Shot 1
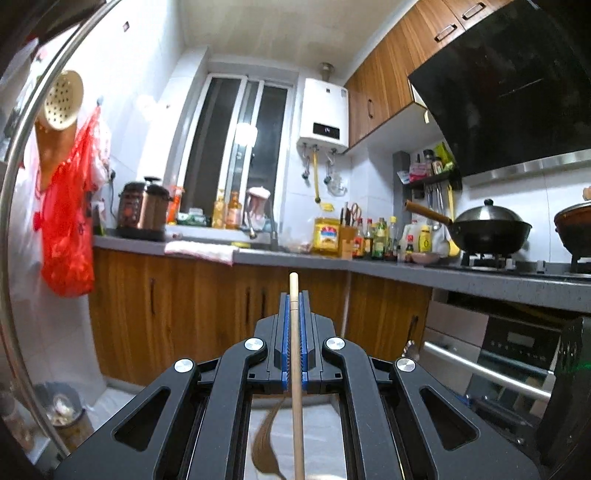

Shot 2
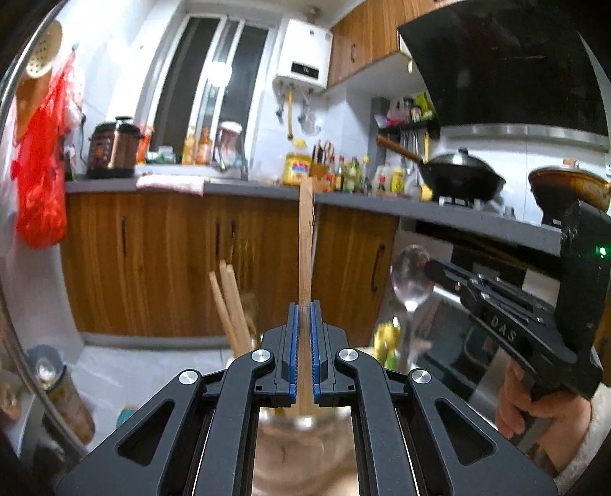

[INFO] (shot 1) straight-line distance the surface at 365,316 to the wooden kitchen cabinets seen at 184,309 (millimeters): 712
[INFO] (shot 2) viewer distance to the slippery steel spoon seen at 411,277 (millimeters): 190
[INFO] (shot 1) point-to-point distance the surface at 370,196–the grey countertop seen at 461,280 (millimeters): 1030
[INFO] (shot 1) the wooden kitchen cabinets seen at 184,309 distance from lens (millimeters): 808
